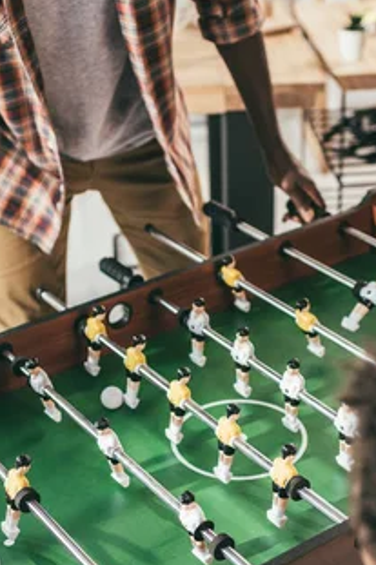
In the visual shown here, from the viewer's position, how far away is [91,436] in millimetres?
1657

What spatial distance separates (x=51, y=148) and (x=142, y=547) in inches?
37.9

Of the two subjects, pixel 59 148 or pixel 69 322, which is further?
pixel 59 148

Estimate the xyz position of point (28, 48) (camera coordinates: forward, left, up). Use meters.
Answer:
(2.07, 0.30, 0.44)

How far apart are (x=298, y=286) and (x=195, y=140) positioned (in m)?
3.01

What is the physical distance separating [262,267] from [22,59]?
0.59m

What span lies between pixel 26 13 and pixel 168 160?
0.41 metres

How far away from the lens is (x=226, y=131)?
3.18m

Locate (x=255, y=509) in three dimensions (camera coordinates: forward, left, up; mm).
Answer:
(1495, -92, -310)

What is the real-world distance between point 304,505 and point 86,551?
1.01 ft

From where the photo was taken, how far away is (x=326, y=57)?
3.43 metres

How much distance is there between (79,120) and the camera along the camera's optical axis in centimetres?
224

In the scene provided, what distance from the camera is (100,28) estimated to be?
7.04 ft

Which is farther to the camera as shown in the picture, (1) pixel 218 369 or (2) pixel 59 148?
(2) pixel 59 148

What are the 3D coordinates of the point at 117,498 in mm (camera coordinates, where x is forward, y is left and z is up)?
(1525, 99, -301)

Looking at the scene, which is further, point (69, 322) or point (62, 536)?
point (69, 322)

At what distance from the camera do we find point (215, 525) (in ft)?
4.81

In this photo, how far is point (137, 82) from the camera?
89.3 inches

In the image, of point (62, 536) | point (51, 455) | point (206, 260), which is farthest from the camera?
point (206, 260)

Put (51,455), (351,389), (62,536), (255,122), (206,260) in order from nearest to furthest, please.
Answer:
(351,389) → (62,536) → (51,455) → (206,260) → (255,122)

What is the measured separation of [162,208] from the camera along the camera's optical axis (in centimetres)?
238

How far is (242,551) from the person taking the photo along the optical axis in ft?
4.65

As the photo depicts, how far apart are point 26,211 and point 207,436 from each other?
0.78 metres
